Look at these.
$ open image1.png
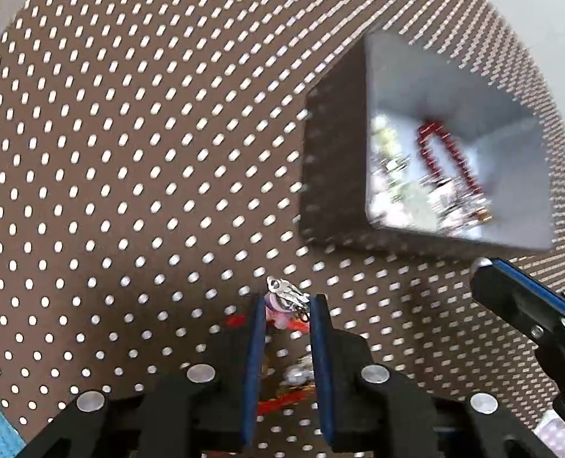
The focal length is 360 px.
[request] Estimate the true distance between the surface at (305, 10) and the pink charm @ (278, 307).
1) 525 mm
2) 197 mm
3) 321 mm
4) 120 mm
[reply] 2
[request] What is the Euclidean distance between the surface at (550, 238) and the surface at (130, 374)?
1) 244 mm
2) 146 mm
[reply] 1
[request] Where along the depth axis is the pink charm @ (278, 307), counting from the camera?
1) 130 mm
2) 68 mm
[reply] 1
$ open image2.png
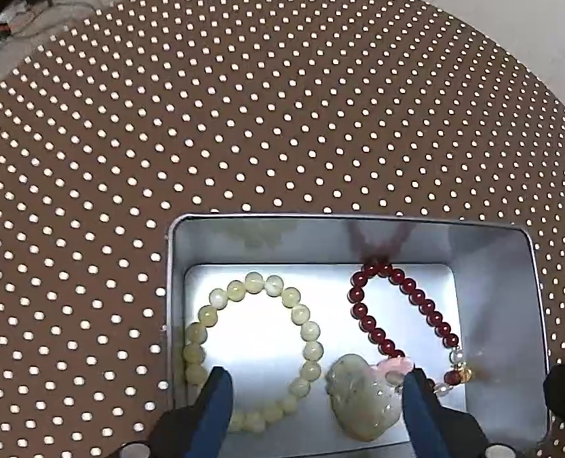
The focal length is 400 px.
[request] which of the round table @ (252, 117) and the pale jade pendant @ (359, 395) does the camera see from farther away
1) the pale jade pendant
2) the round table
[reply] 2
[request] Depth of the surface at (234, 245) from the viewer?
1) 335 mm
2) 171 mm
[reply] 2
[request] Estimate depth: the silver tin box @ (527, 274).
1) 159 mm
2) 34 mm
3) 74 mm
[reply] 1
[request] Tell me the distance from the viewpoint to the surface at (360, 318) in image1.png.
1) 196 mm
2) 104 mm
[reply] 1
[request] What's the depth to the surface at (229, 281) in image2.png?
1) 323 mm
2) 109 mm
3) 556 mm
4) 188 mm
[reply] 4
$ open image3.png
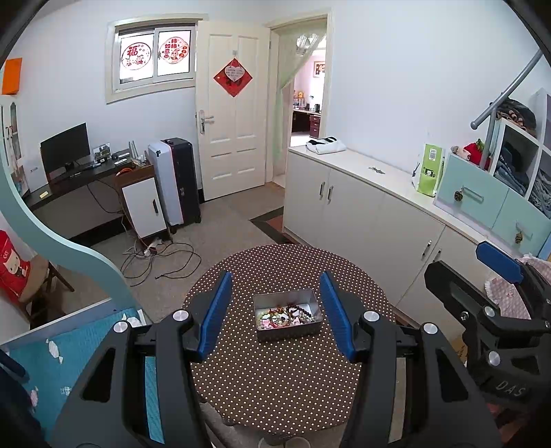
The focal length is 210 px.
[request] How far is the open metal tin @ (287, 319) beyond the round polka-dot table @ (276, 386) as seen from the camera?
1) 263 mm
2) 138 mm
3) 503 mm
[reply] 2
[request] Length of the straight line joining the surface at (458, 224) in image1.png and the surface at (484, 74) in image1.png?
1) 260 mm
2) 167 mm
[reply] 2
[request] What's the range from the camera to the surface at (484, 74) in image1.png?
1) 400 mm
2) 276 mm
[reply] 2
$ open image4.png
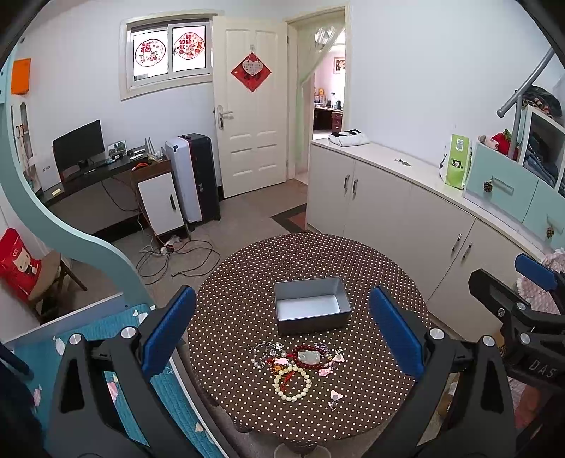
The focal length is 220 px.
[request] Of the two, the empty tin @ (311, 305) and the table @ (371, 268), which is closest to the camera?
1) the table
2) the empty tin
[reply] 2
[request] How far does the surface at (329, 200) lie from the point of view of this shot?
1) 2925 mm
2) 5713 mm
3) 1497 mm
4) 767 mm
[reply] 3
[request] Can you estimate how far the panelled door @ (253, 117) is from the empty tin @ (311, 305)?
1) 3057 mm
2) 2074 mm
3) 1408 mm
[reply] 2
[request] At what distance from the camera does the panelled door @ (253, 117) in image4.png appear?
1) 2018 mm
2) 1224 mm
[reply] 1
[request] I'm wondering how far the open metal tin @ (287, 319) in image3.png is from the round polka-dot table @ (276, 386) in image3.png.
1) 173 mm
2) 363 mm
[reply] 1
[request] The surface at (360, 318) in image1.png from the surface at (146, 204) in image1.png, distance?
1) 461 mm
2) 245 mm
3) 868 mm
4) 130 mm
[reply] 4
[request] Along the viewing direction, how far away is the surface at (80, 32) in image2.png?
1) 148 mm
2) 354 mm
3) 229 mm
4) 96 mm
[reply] 3
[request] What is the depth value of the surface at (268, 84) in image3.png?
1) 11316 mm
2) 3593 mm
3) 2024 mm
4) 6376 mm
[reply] 3
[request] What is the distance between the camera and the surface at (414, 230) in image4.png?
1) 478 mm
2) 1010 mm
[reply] 2
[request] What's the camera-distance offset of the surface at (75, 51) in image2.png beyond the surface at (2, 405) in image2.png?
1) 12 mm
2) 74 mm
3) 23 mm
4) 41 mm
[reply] 2
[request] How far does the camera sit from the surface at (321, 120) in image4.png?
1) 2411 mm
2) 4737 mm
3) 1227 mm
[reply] 2
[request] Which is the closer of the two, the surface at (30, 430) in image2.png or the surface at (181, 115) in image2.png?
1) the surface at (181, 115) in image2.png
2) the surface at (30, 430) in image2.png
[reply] 2
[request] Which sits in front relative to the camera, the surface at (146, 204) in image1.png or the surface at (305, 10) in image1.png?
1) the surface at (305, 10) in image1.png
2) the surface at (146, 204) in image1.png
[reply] 2
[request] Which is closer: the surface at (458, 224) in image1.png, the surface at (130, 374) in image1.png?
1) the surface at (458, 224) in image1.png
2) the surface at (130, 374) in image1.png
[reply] 2
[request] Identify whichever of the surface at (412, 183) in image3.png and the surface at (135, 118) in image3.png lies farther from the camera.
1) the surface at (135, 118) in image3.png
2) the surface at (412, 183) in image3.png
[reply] 1
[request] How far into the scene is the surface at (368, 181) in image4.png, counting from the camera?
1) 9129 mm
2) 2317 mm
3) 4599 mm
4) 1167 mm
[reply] 4
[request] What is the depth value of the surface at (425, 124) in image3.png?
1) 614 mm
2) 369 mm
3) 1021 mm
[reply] 3
